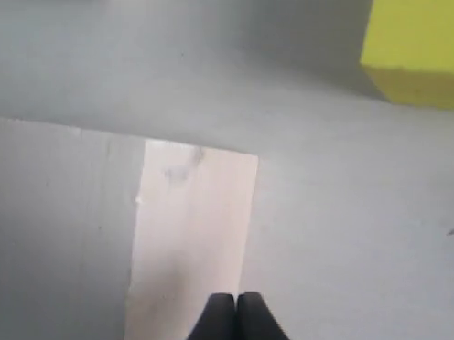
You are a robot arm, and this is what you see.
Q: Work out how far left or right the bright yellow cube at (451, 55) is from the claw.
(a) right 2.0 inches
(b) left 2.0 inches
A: a
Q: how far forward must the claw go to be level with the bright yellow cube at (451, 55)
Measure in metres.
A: 0.011 metres.
